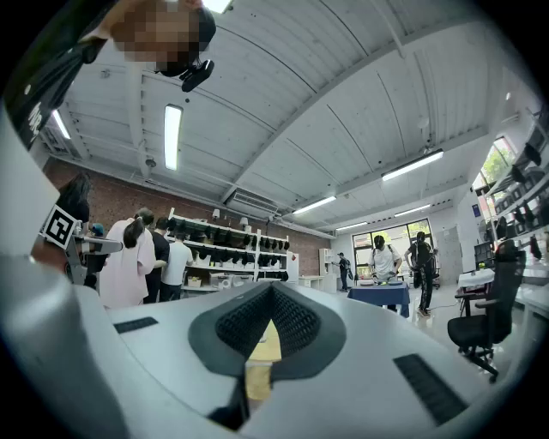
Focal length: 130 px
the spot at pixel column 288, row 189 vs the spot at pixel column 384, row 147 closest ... The spot at pixel column 384, row 147
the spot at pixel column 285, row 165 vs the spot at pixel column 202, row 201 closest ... The spot at pixel column 285, row 165
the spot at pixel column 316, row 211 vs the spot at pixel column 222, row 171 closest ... The spot at pixel column 222, row 171
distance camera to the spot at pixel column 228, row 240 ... 2.8 metres
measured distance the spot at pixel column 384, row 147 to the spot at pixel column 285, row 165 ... 1.8 metres
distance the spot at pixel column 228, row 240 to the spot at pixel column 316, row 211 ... 3.0 metres
